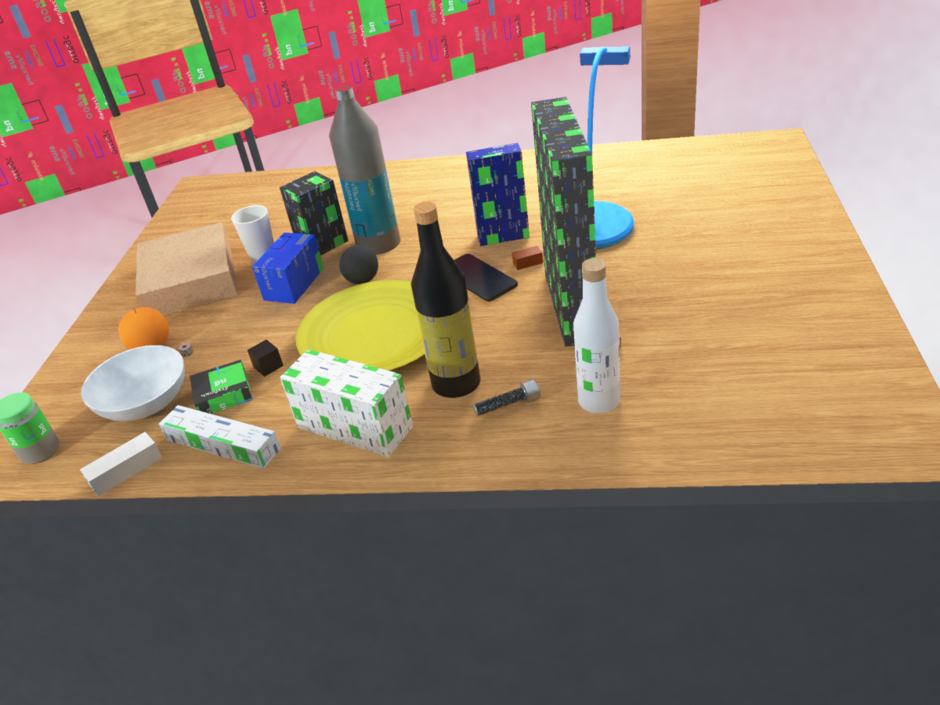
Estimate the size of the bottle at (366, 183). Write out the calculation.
Physical size ~ 31.8 cm
Edges: (342, 85), (383, 253)
Apparent size = sqrt((383 - 342)**2 + (253 - 85)**2) = 173 px
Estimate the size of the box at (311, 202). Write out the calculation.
Physical size ~ 14.9 cm
Edges: (304, 176), (326, 252)
Apparent size = sqrt((326 - 304)**2 + (252 - 176)**2) = 79 px
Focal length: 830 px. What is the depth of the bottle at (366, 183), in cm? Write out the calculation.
Depth = focal length * physical size / apparent size = 830 * 31.8 / 173 = 152.6 cm
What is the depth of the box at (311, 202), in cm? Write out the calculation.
Depth = focal length * physical size / apparent size = 830 * 14.9 / 79 = 156.5 cm
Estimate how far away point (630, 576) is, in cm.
76.6
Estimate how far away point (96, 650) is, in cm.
93.1
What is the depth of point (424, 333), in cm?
118.7
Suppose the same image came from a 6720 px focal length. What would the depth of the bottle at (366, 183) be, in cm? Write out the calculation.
Depth = focal length * physical size / apparent size = 6720 * 31.8 / 173 = 1235.2 cm
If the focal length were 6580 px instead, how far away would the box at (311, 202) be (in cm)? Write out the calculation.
Depth = focal length * physical size / apparent size = 6580 * 14.9 / 79 = 1241.0 cm
